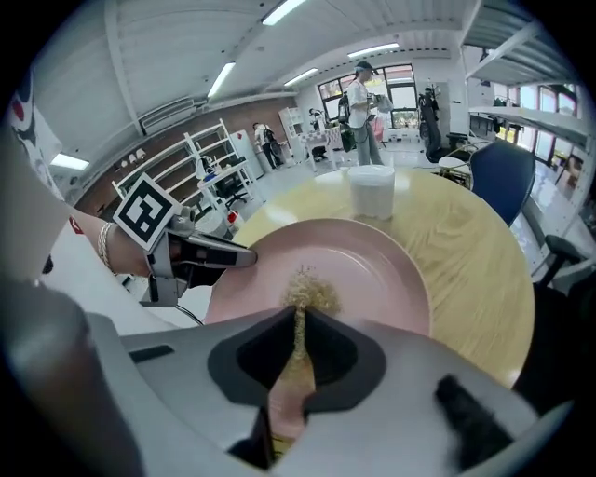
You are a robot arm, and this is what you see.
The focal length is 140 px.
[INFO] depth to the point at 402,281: 12.1 cm
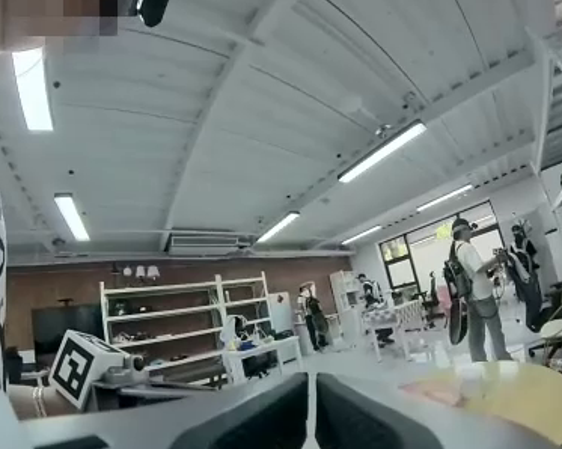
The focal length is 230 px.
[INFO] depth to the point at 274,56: 167.6 cm
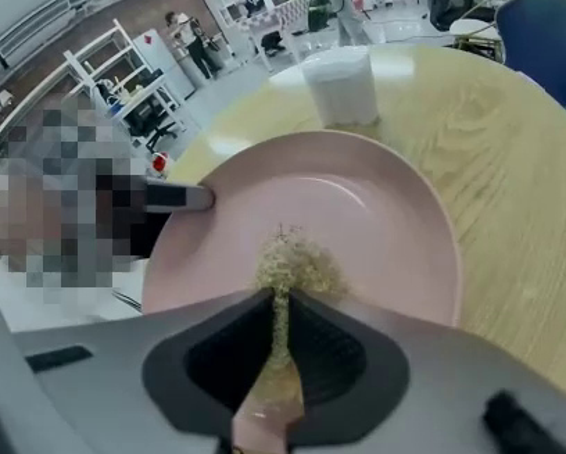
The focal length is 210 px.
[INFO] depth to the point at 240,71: 316.9 cm
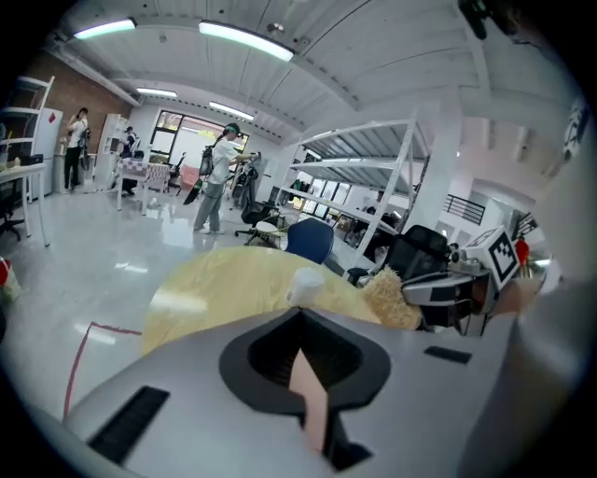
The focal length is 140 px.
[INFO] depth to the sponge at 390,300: 16.4 cm
